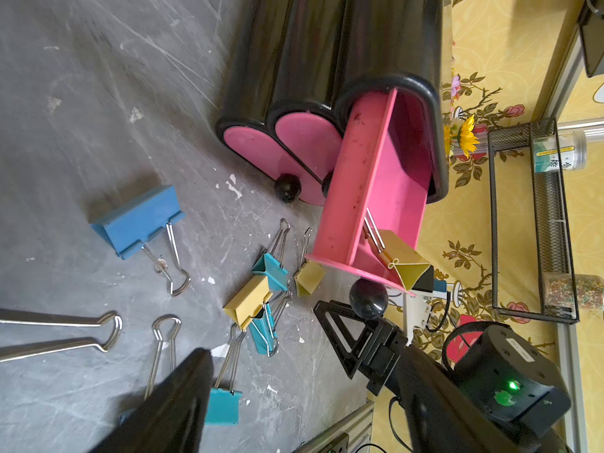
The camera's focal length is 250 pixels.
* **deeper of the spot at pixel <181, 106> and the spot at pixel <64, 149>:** the spot at pixel <181, 106>
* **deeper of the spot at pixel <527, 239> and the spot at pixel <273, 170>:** the spot at pixel <527, 239>
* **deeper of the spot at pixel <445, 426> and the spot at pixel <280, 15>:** the spot at pixel <280, 15>
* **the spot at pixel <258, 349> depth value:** 11.5 inches
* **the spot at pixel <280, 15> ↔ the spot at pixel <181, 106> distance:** 4.7 inches
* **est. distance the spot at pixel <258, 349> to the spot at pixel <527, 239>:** 28.8 inches
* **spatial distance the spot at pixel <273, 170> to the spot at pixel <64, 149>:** 6.6 inches
